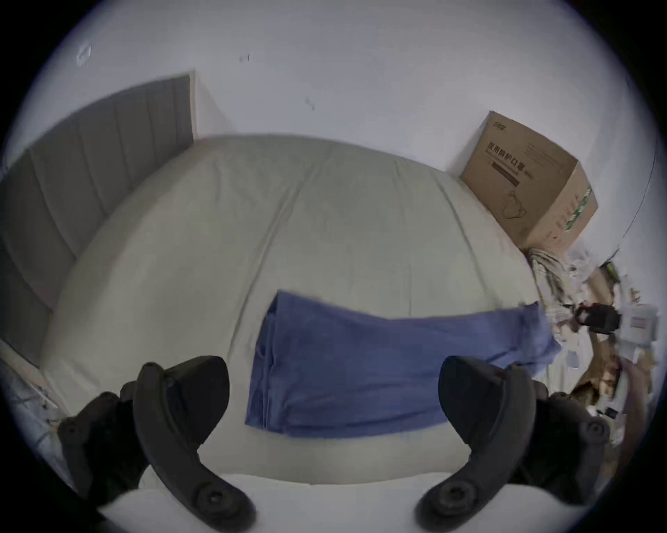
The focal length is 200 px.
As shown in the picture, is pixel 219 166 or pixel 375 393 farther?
pixel 219 166

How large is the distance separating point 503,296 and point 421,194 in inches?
16.91

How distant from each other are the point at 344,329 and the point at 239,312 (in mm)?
151

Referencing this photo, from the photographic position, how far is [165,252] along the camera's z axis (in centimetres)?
29.1

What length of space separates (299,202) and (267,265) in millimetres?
199

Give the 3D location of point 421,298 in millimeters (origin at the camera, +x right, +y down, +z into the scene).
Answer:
(158, 57, 331)

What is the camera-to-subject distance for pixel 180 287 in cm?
25.7

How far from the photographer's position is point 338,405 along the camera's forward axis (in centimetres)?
19.9

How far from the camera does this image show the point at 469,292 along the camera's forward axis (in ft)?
1.197

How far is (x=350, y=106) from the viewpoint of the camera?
708mm

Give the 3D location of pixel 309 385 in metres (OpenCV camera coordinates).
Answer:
(-0.030, 0.143, 0.210)

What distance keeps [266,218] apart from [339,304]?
0.236 m

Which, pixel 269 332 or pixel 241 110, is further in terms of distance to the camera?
pixel 241 110

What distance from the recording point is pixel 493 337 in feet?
0.970

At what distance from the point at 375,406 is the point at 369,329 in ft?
0.358

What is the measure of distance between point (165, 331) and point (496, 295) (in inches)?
26.33

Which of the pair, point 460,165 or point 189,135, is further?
point 460,165

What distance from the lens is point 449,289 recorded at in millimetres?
359

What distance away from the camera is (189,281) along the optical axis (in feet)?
0.880

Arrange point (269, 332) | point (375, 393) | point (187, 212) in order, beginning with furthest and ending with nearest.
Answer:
point (187, 212) → point (269, 332) → point (375, 393)

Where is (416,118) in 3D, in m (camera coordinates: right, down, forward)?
(0.408, -0.734, 0.738)

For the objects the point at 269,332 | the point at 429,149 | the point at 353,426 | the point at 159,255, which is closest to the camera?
the point at 353,426

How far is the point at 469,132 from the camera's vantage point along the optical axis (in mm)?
749
